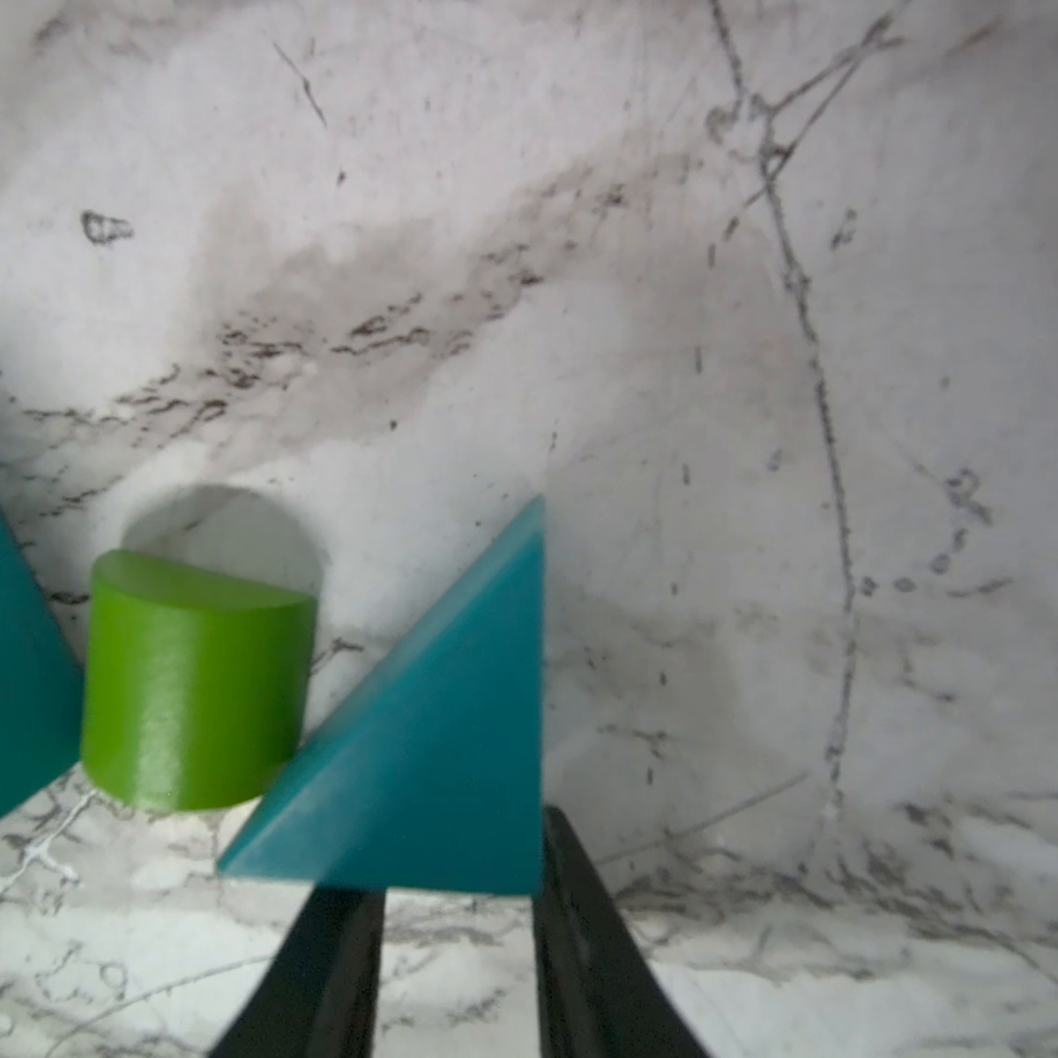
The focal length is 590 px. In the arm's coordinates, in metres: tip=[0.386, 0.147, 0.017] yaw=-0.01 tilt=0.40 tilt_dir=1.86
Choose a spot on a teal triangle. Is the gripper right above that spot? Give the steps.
Teal triangle: pixel (421, 769)
Where the gripper would land: (469, 837)
Error right in the picture ≈ -0.002 m
Error up in the picture ≈ 0.026 m
Picture right, in the arm's axes = (cos(yaw), sin(yaw)) = (cos(-0.01), sin(-0.01)) = (1.000, -0.010)
Picture up, in the arm's axes = (-sin(yaw), cos(yaw)) = (0.010, 1.000)
Move = error right × picture right + error up × picture up = -0.002 × (1.000, -0.010) + 0.026 × (0.010, 1.000) = (-0.002, 0.026) m
New position = tip + move = (0.386, 0.147) + (-0.002, 0.026) = (0.384, 0.173) m
Distance to move = √((-0.002)² + 0.026²) = 0.026 m
Lined up (within 0.02 m)? 0.026 ≥ 0.02, so no
